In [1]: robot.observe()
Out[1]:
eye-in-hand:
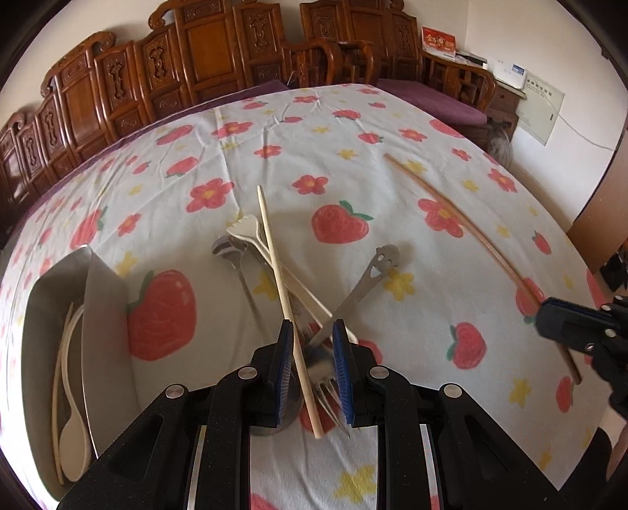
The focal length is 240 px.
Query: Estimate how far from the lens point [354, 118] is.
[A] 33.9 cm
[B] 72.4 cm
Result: A
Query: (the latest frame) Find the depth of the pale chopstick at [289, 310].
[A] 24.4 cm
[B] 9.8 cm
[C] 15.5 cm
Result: C
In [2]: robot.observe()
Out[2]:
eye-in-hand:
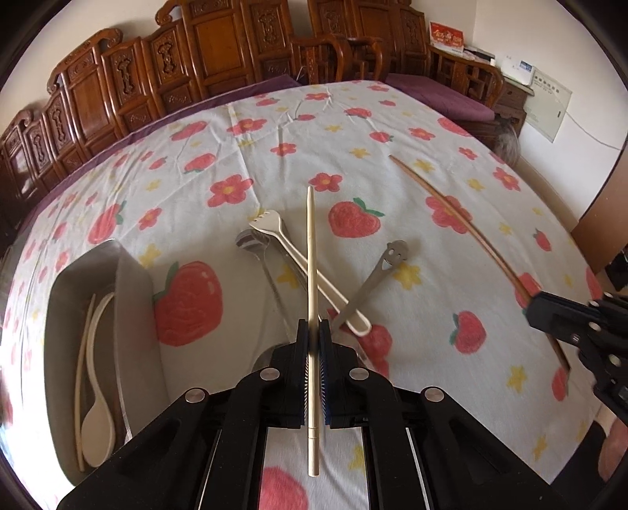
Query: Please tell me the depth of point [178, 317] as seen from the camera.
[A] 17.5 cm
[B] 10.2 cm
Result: A
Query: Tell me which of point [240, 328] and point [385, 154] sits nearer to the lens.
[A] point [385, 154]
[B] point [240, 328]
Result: B
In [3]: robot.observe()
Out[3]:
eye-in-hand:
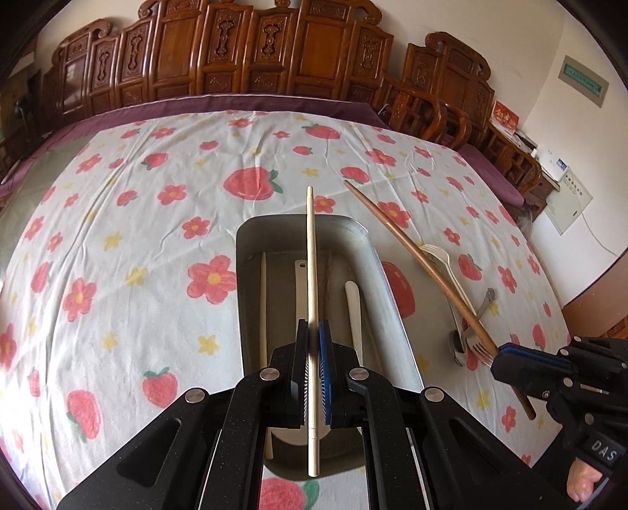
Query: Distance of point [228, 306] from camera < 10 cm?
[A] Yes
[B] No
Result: B
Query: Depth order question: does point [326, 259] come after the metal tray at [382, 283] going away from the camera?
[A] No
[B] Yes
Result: B
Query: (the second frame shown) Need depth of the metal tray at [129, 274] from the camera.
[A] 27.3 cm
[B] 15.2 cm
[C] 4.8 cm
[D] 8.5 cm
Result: B
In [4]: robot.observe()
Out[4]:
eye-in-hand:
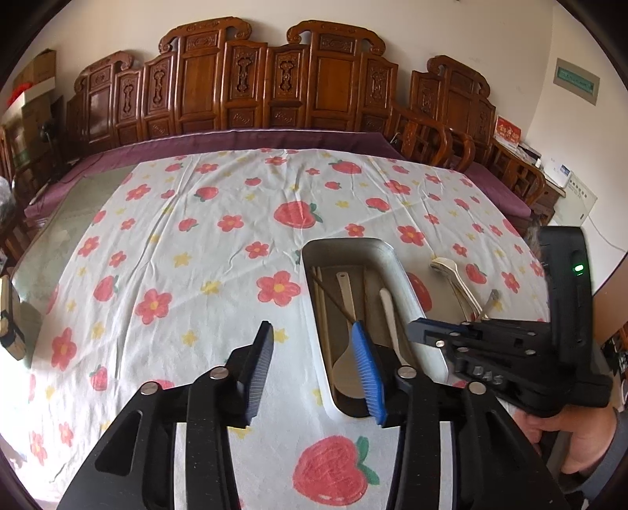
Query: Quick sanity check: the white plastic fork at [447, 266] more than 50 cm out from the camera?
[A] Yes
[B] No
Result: B
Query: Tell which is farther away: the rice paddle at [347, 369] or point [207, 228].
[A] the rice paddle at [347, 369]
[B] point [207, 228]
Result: B
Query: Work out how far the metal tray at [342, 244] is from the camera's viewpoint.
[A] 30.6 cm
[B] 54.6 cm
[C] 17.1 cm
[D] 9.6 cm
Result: A
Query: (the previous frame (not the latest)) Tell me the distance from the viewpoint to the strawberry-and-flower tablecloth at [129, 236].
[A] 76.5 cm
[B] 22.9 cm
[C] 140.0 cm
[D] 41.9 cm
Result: B
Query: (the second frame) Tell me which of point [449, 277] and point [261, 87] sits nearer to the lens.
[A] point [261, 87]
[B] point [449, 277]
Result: B
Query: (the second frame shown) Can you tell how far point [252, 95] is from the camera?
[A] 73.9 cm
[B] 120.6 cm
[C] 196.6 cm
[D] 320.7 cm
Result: A
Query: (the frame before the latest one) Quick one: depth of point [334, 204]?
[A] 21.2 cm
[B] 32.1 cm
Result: B
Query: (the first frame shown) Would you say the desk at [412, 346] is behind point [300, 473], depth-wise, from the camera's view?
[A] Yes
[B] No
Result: A
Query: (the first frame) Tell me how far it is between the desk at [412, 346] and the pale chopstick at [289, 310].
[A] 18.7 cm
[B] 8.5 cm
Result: B
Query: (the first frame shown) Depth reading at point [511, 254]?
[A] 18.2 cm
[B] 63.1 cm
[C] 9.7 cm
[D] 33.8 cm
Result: A
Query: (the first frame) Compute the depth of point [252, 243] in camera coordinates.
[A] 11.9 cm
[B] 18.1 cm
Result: B
